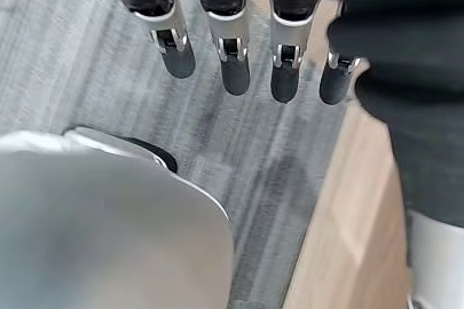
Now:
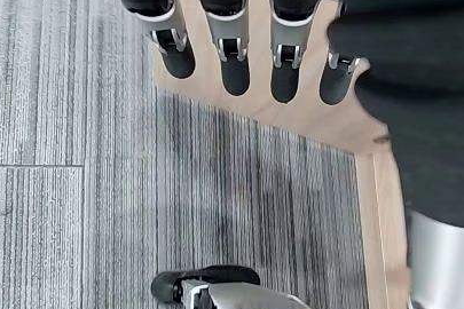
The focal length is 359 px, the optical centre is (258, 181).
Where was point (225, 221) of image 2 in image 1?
[212, 111]
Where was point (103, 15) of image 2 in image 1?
out of view
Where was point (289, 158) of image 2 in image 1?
hidden
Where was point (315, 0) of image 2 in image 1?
on the gripper
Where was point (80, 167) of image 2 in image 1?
out of view
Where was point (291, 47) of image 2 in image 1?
on the gripper
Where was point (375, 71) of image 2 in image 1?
on the gripper
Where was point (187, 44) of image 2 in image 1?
on the gripper
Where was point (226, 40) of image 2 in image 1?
on the gripper
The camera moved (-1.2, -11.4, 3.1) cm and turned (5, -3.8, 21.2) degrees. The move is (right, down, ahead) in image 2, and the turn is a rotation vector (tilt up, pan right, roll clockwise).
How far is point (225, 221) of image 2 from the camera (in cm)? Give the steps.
Same point in image 1: (212, 111)
Lens distortion: small
With the camera's turn undone = (212, 111) rotated by (-5, 3.8, -21.2) degrees = (220, 159)
Parallax in y = 159 - 221 = -62 px
Pixels from centre = 159 - 181 = -22 px
Depth = (focal length · move down - pixels from centre · move ahead) / parallax = (359 · (-11.4) - (-22) · 3.1) / (-62) = (-4092.6 - (-68.2)) / (-62) = -4024.4 / (-62) = 64.9 cm
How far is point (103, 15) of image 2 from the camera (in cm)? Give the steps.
Same point in image 1: out of view, so can't triangulate
Depth by eye ≈ 64.3 cm
